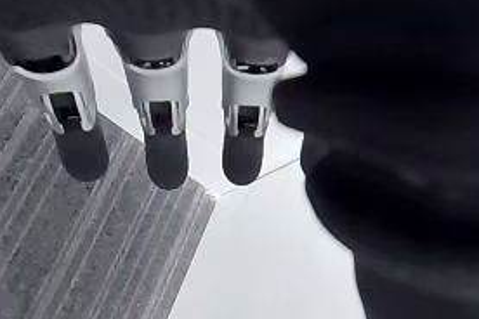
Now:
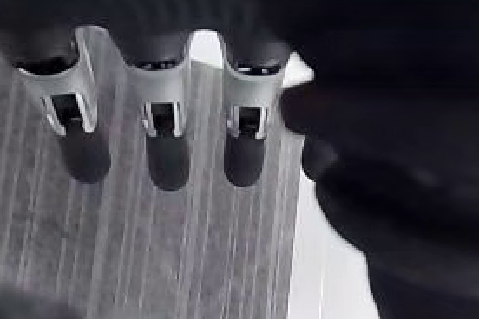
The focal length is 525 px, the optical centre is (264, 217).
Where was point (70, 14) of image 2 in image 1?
on the gripper
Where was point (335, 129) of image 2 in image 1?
on the gripper
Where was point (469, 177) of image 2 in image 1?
on the gripper
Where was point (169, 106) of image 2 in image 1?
on the gripper
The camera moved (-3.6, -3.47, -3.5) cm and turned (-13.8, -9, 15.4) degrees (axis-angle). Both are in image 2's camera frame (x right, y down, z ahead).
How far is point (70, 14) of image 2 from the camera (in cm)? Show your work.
Match in image 1: it moves with the camera, so can't triangulate
Depth by eye ≈ 8.4 cm
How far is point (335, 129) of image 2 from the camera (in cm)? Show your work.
Match in image 1: it moves with the camera, so can't triangulate
Depth by eye ≈ 6.3 cm
